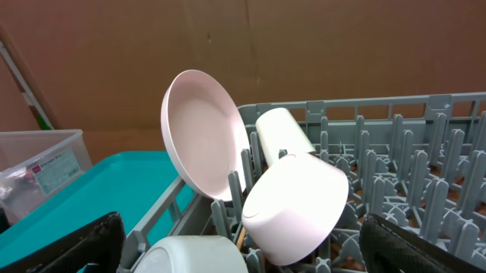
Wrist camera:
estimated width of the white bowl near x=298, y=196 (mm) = 100
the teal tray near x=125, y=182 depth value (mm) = 490
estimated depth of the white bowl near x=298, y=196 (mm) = 208
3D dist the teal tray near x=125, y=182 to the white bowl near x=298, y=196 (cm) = 39.8
